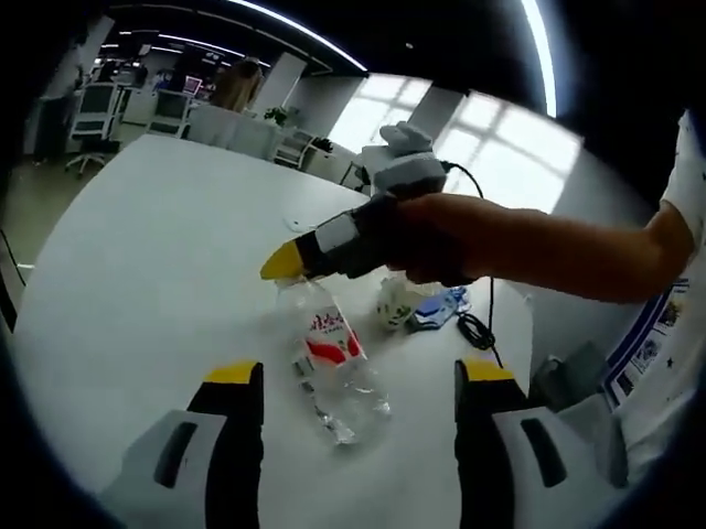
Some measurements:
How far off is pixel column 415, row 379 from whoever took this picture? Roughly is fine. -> about 272 millimeters
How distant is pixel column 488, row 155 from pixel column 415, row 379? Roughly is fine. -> about 2869 millimeters
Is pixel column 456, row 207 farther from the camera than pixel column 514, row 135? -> no
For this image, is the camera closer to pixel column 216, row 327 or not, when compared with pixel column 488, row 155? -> yes
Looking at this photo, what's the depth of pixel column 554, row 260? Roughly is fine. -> about 134 millimeters
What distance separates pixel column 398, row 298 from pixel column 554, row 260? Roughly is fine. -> about 211 millimeters
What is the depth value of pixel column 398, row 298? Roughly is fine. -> about 315 millimeters
